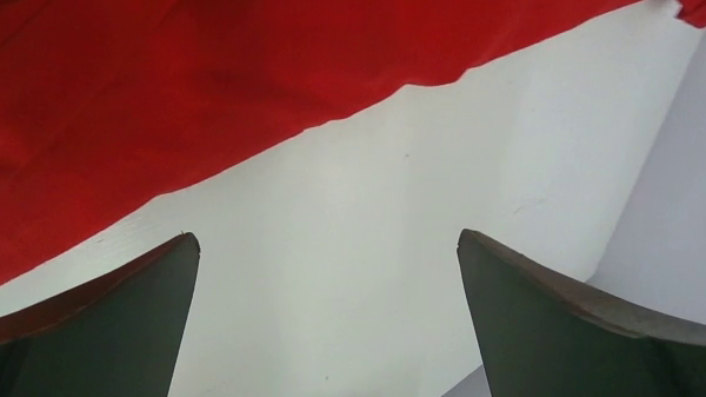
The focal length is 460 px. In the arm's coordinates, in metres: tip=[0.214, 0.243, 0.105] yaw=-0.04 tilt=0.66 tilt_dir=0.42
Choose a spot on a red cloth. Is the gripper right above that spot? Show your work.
Red cloth: pixel (260, 32)
Going straight down, the gripper lands at: (225, 145)
Offset right in the picture ~ 0.021 m
Offset up in the picture ~ 0.047 m
Picture right, in the arm's axes = (cos(yaw), sin(yaw)) = (cos(-0.04), sin(-0.04)) = (0.999, -0.040)
Picture up, in the arm's axes = (-sin(yaw), cos(yaw)) = (0.040, 0.999)
Move = offset right * picture right + offset up * picture up = 0.021 * (0.999, -0.040) + 0.047 * (0.040, 0.999) = (0.023, 0.046) m
New position = tip + move = (0.214, 0.243) + (0.023, 0.046) = (0.237, 0.289) m
Length of the move = sqrt(0.023**2 + 0.046**2) = 0.051 m
Lined up (within 0.02 m)? 0.051 >= 0.02, so no
